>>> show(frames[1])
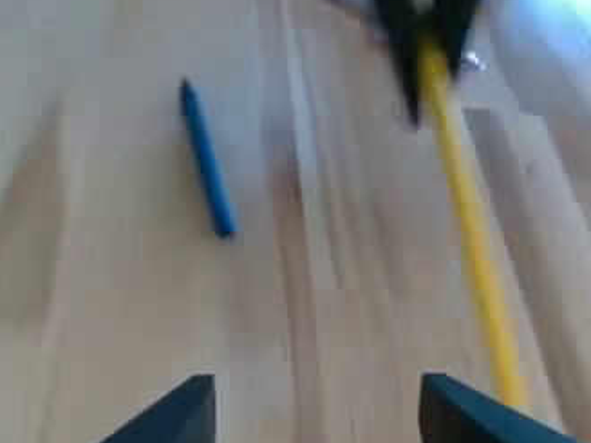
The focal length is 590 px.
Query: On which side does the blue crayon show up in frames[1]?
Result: left
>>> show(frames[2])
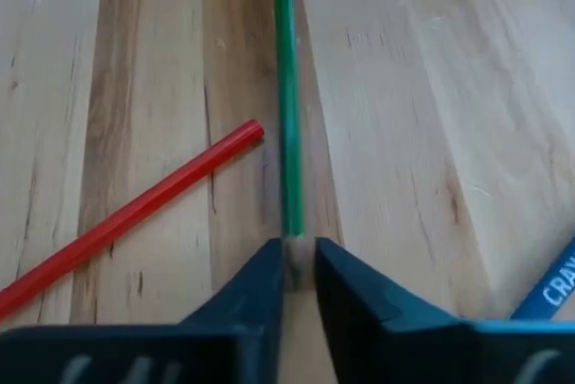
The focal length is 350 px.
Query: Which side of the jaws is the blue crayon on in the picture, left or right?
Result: right
